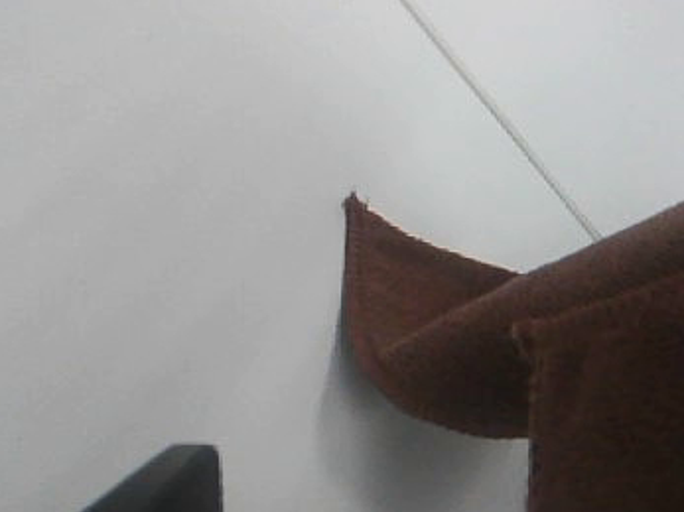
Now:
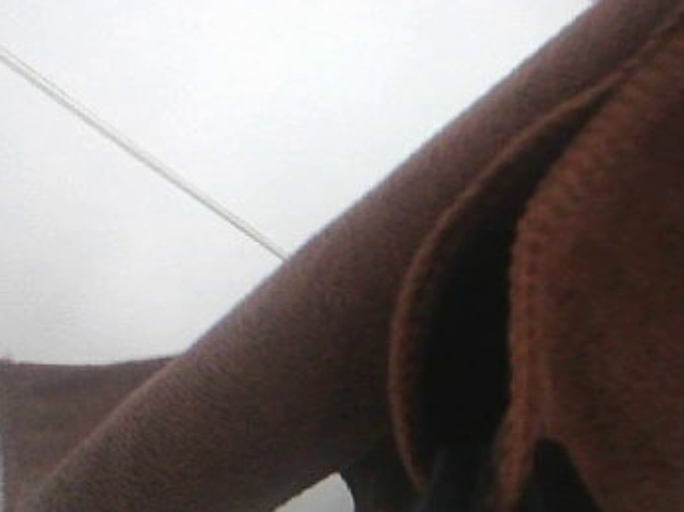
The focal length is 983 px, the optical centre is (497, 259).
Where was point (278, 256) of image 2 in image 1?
[568, 135]
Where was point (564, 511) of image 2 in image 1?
on the gripper
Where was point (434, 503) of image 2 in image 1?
on the gripper
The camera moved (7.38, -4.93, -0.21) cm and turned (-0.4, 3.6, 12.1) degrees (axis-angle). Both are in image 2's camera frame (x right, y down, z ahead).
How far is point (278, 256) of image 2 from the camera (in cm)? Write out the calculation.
Same point in image 1: (568, 135)
Lens distortion: small
Corrected for the turn = (568, 135) rotated by (0.4, -3.6, -12.1) degrees = (478, 123)
Parallax in x = 478 − 278 = 200 px
Pixels from centre = 478 − 497 = -19 px
Depth = (focal length × move right − pixels from centre × move ahead) / parallax = (983 × 7.38 − (-19) × (-0.21)) / 200 = (7254.54 − 3.99) / 200 = 7250.55 / 200 = 36.3 cm
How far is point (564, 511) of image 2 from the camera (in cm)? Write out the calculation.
Same point in image 1: it moves with the camera, so can't triangulate
Estimated depth ≈ 9.8 cm
